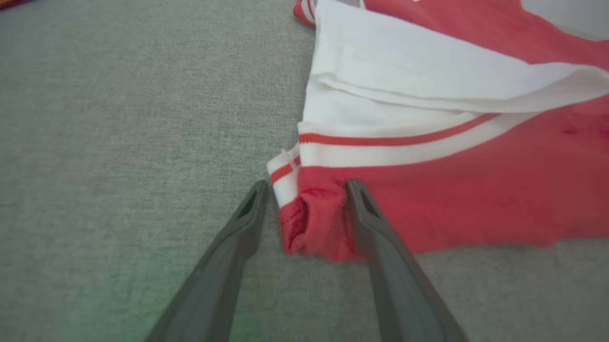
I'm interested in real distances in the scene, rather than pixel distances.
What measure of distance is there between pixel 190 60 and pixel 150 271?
10.8 centimetres

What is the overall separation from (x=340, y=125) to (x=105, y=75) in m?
0.122

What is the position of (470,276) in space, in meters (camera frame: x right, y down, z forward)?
(0.070, 0.041, 0.095)

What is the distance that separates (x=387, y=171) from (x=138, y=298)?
113mm

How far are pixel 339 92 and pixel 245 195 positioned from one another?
77 millimetres

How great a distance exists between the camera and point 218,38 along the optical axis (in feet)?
0.438

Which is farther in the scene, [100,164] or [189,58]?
[189,58]

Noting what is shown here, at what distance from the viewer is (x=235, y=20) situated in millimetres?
144

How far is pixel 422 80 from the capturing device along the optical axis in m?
0.136

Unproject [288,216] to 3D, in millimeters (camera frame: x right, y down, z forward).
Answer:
(-7, 14, 93)

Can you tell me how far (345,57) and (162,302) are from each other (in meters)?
0.147

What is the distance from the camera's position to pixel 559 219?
106 mm

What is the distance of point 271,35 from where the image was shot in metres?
0.140

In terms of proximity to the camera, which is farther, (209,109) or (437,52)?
(437,52)

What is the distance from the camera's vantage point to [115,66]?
0.374 feet

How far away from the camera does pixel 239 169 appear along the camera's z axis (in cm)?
9.8

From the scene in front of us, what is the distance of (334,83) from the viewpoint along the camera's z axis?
0.125 metres

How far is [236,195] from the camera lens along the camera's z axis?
9.4 centimetres

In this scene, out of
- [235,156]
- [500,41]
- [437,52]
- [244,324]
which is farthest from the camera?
[500,41]

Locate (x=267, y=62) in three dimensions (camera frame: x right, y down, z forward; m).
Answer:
(-0.021, -0.067, 0.128)

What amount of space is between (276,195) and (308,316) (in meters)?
0.047

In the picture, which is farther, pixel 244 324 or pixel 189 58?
pixel 189 58

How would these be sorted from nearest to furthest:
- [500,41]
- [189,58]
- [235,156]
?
1. [235,156]
2. [189,58]
3. [500,41]
